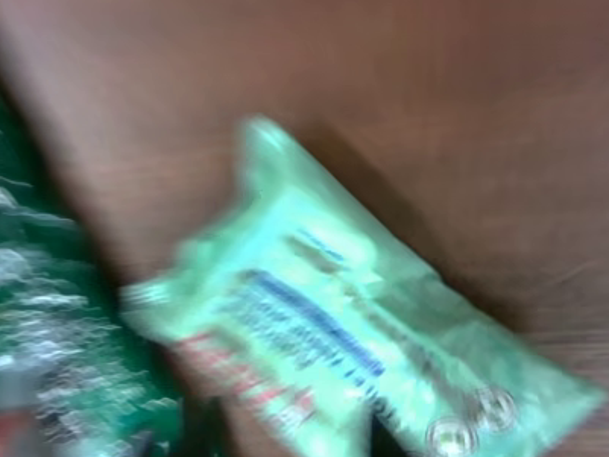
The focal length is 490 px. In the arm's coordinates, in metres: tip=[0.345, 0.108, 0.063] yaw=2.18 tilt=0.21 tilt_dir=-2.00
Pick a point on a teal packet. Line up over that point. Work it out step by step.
Teal packet: at (299, 305)
Going straight down, the gripper lands at: (307, 328)
Gap right in the image ≈ -0.001 m
Gap up in the image ≈ 0.007 m
Image right, in the arm's axes = (cos(yaw), sin(yaw)) = (cos(2.18), sin(2.18)) = (-0.572, 0.820)
Image up, in the arm's axes = (-sin(yaw), cos(yaw)) = (-0.820, -0.572)
Move = gap right · image right + gap up · image up = -0.001 · (-0.572, 0.820) + 0.007 · (-0.820, -0.572) = (-0.005, -0.005) m
Goal = tip + move = (0.345, 0.108) + (-0.005, -0.005) = (0.340, 0.103) m
Distance to move = √((-0.005)² + (-0.005)²) = 0.007 m
Lined up already (within 0.02 m)? 0.007 < 0.02, so yes
